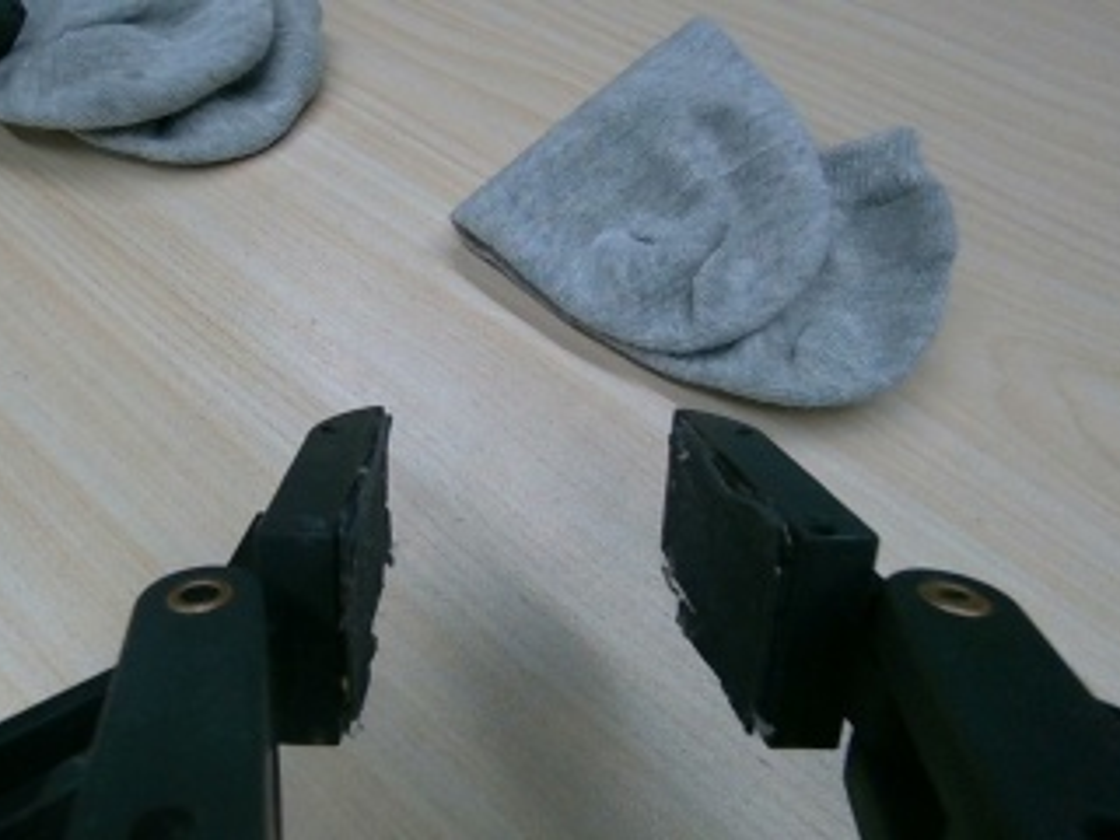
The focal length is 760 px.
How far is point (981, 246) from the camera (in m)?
0.18
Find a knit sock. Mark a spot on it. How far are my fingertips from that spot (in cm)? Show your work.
Where the fingertips would meet: at (520, 463), depth ≈ 11.2 cm
Knit sock: at (841, 344), depth ≈ 15.3 cm
Forward = object depth − fingertip depth = 15.3 − 11.2 = 4.1 cm
Right of the fingertips ≈ 6.8 cm
Down from the fingertips ≈ -2.2 cm
Total distance = √(forward² + right² + down²) = √(4.1² + 6.8² + (-2.2)²) = 8.2 cm
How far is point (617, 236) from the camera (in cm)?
16.5
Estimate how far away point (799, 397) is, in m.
0.14
